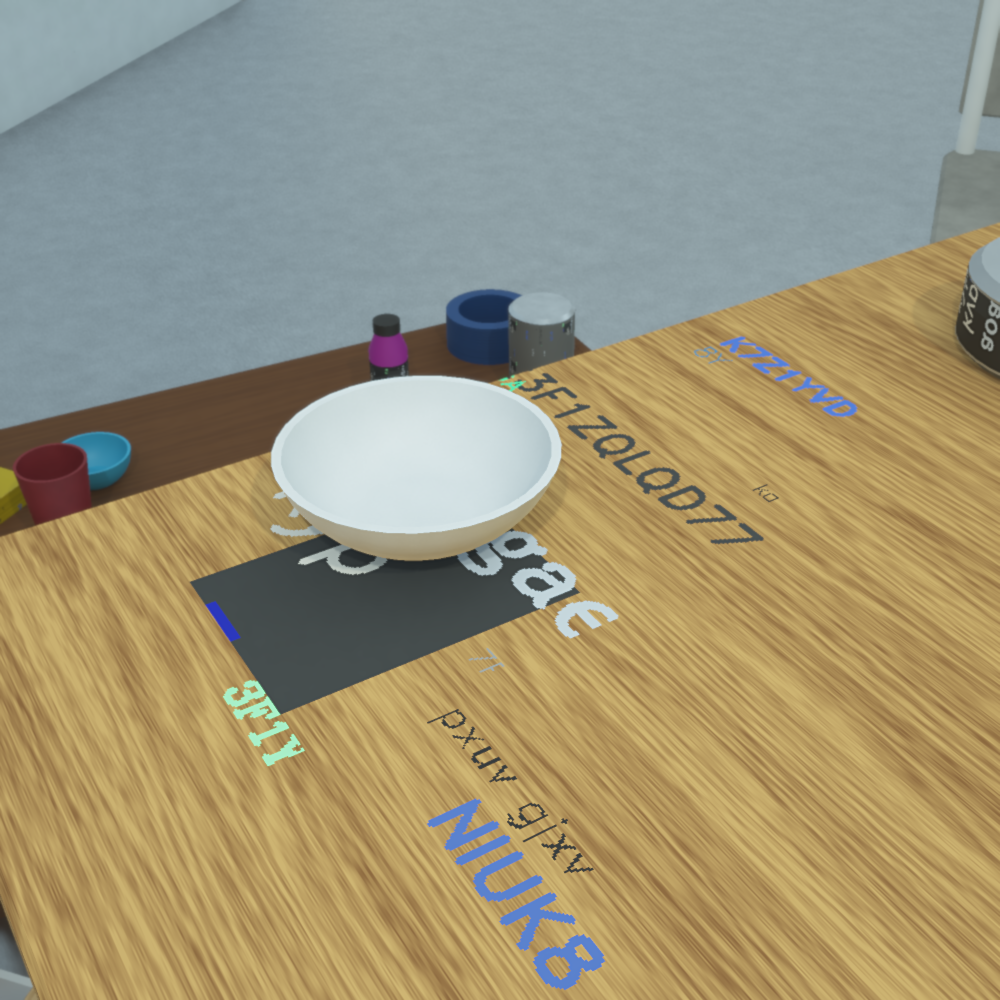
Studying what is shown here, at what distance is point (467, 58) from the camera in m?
3.981

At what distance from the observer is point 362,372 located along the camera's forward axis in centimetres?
158.3

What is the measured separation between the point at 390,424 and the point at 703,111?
131.40 inches

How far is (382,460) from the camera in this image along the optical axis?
1.469 ft

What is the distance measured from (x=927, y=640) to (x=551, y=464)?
0.121 metres

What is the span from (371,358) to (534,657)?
43.72 inches

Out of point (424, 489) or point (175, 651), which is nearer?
point (175, 651)

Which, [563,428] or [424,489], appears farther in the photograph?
[563,428]

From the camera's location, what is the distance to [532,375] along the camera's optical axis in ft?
1.663

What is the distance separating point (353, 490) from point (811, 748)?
0.171 m

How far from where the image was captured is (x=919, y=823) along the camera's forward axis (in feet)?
1.067

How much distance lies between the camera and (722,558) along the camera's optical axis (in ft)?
1.353

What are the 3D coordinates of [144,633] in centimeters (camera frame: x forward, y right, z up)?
(38.6, -10.3, -3.9)

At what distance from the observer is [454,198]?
10.164 ft

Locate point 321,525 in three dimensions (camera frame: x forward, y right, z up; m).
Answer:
(0.391, -0.052, -0.007)

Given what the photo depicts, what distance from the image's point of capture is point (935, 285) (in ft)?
1.860

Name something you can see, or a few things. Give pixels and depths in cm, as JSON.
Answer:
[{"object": "bowl", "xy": [416, 464], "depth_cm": 44.9}]

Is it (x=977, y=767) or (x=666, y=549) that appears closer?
(x=977, y=767)
